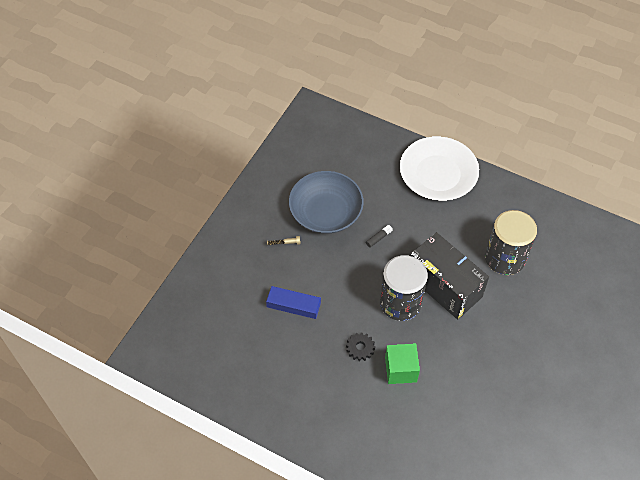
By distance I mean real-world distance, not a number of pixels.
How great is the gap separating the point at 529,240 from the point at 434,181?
26.4 centimetres

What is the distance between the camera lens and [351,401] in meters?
1.519

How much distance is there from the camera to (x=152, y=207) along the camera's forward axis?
2817 millimetres

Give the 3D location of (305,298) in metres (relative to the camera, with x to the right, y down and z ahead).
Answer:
(-0.026, 0.103, 1.595)

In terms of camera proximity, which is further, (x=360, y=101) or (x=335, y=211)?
(x=360, y=101)

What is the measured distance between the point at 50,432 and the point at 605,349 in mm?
1529

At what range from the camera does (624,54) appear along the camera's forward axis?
316.1cm

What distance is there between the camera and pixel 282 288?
160.6cm

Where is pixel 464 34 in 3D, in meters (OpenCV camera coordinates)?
(0.512, -0.728, 3.209)

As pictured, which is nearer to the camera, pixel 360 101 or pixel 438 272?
pixel 438 272

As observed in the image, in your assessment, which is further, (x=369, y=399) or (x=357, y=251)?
(x=357, y=251)

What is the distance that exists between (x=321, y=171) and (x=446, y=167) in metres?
0.249

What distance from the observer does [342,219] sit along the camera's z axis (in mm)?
1706

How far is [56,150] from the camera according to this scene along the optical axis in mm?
2932

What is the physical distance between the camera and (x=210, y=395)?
5.000 feet

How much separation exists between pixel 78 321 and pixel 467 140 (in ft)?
4.430

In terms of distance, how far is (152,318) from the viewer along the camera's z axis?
5.248 ft
